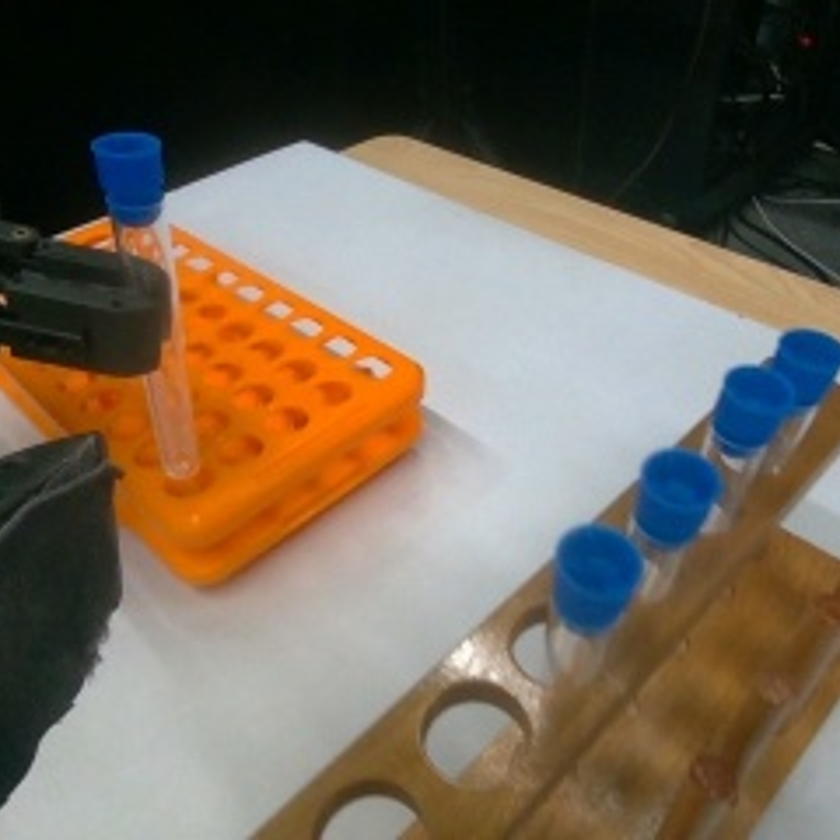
width of the cap at (680, 484) (meters)?
Answer:
0.014 m
The cap at (680, 484) is how far from the camera (meters)?
Answer:
0.162 m
which of the orange rack at (309, 393) and the blue-capped test tube at (127, 148) does the camera see from farther away
Answer:
the orange rack
Report the longest visible dimension of the cap at (680, 484). In meters, please.
Answer:
0.020 m
need distance the cap at (680, 484) to the blue-capped test tube at (127, 148)
In meters, please.
Answer:
0.157 m
